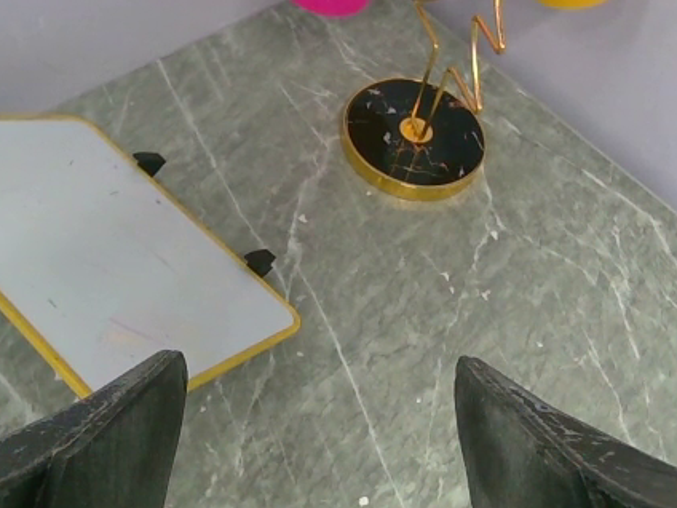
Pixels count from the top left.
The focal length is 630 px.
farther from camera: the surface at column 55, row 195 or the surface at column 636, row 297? The surface at column 636, row 297
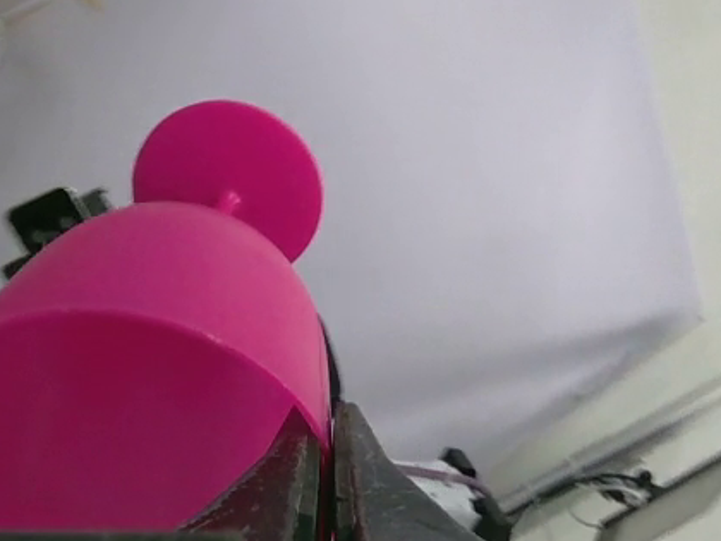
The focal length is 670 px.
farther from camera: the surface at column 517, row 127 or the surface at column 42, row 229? The surface at column 517, row 127
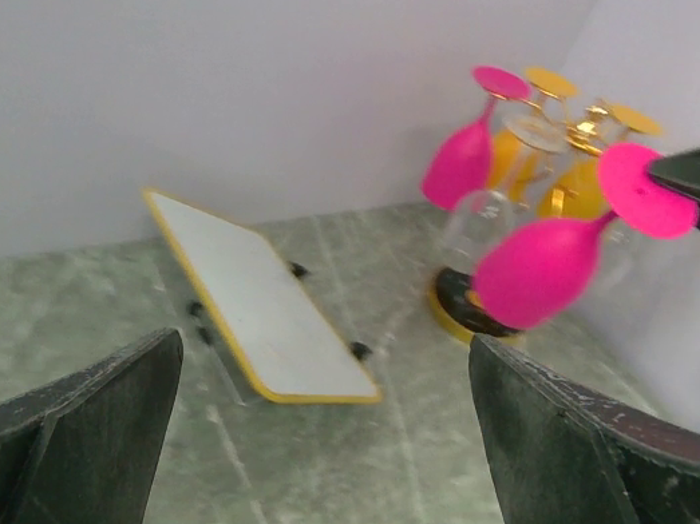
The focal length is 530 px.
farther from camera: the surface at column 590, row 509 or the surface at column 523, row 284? The surface at column 523, row 284
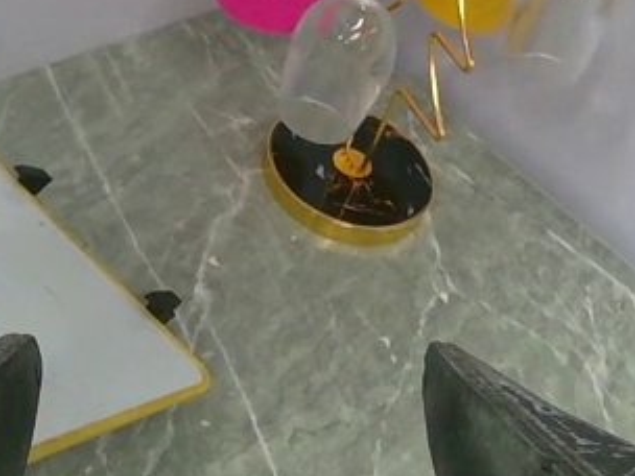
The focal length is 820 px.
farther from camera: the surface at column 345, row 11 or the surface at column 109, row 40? The surface at column 109, row 40
